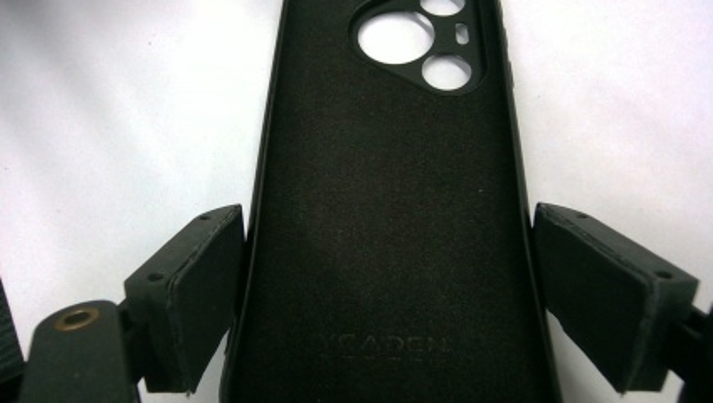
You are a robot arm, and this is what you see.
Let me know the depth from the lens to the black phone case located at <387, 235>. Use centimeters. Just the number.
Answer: 9.0
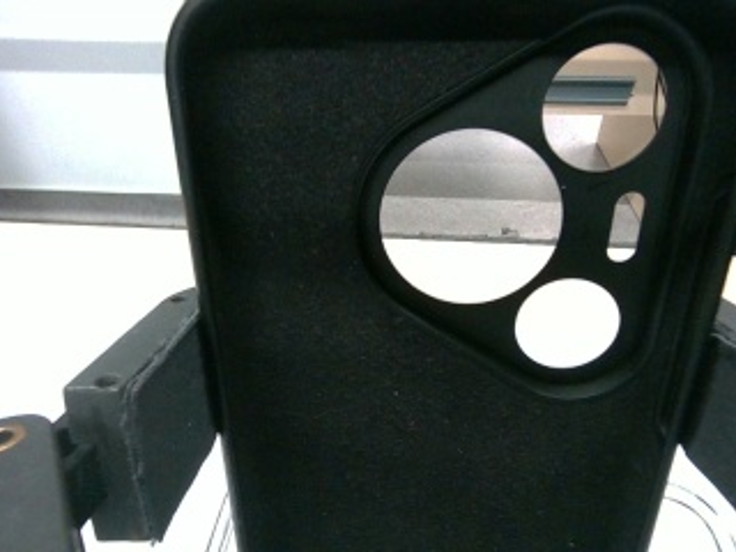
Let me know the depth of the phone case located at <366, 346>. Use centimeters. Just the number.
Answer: 7.6
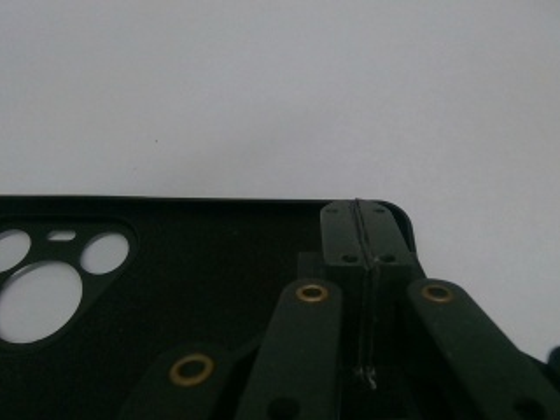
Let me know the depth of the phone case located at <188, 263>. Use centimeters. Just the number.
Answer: 14.4
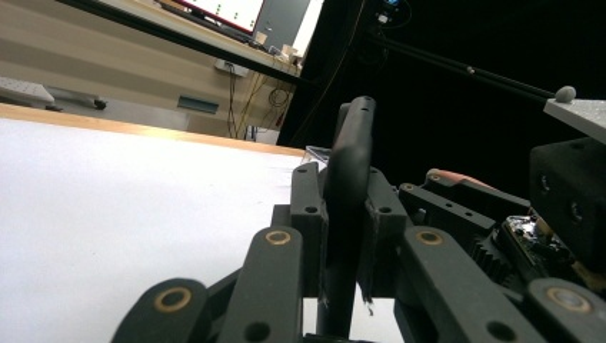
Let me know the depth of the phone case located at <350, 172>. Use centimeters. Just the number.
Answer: 8.6
